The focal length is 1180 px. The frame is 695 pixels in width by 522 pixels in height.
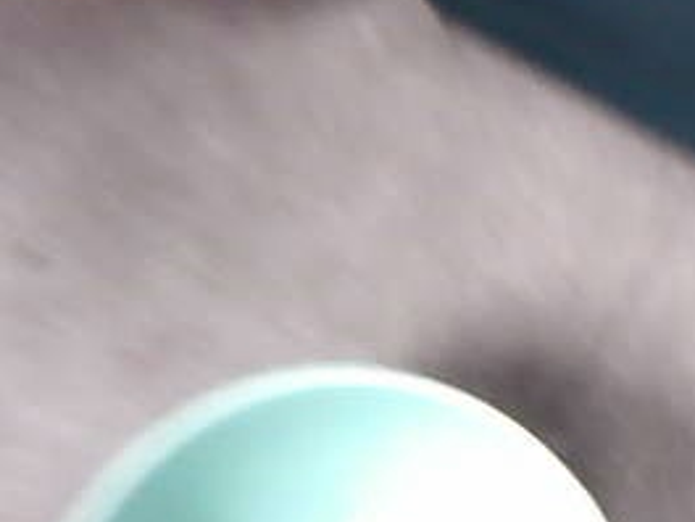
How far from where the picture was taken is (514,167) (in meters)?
0.28

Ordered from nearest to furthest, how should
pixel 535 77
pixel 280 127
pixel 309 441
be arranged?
1. pixel 309 441
2. pixel 535 77
3. pixel 280 127

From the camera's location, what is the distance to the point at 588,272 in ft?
0.88

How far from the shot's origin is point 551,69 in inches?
11.02

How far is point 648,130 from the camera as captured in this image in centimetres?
26.9

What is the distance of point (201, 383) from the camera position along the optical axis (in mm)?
299

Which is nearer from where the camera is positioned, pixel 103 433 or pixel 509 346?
pixel 509 346

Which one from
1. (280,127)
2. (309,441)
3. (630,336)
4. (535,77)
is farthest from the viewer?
(280,127)

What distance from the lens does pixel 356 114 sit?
302mm

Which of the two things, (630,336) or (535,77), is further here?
(535,77)

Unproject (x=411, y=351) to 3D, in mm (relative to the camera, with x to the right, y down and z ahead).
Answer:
(15, 21, 281)

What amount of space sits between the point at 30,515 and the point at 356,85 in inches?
5.20

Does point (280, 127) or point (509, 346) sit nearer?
point (509, 346)

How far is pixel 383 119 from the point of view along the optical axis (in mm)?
299

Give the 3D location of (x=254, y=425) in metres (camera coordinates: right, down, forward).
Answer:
(-0.017, 0.031, 0.229)

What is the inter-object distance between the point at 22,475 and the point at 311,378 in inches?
4.71

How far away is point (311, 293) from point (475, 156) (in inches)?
2.04

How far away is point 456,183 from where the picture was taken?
0.943 ft

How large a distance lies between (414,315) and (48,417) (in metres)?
0.10

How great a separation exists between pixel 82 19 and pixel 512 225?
0.14 m

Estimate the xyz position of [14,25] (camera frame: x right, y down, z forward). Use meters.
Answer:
(-0.089, -0.064, 0.349)

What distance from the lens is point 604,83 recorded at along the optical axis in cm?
27.4
